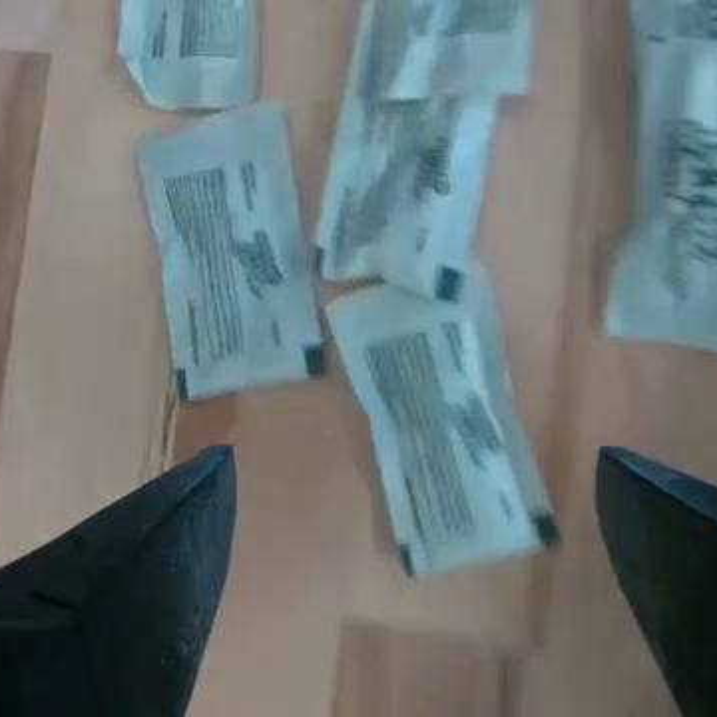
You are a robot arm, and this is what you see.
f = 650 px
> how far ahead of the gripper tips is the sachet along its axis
about 2.9 cm
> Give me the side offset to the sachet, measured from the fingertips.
right by 0.6 cm
